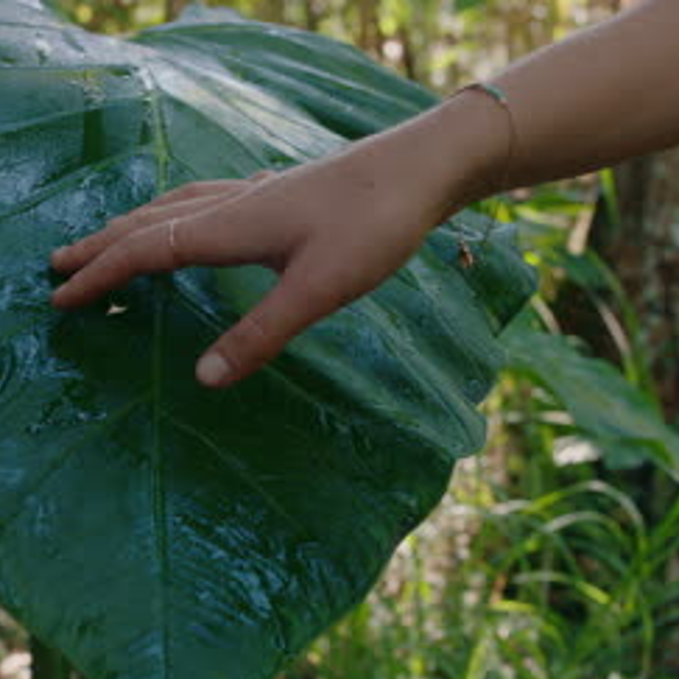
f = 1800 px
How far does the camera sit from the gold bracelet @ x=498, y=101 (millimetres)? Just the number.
795

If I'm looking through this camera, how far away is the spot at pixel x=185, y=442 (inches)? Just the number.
29.0

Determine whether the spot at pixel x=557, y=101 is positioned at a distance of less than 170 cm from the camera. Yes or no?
Yes

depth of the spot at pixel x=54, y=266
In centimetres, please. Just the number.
78.9

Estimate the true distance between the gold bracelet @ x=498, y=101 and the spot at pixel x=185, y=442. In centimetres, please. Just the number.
20.9

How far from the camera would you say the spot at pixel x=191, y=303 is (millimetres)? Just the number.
797

